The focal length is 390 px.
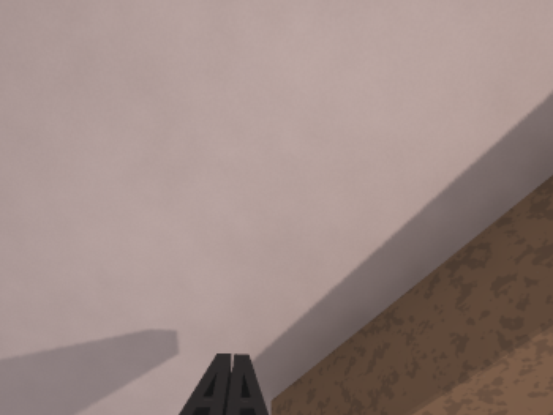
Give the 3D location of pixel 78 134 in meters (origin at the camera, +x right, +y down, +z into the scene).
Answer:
(-0.061, -0.022, 0.121)

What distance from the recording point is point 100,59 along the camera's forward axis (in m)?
0.111

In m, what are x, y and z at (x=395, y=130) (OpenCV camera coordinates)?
(0.035, -0.022, 0.118)

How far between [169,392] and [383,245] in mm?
113

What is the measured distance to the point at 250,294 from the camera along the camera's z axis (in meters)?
0.144

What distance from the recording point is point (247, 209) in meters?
0.130

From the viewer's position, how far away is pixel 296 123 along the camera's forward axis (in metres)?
0.118

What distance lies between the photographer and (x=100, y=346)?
0.158 m

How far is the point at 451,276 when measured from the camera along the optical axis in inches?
5.04

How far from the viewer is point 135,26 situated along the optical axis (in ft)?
0.353

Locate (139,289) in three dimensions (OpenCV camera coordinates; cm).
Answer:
(-5.1, 3.1, 14.5)

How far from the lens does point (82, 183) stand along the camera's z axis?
127 millimetres

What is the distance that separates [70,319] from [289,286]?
0.292ft

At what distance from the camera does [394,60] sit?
0.360 feet
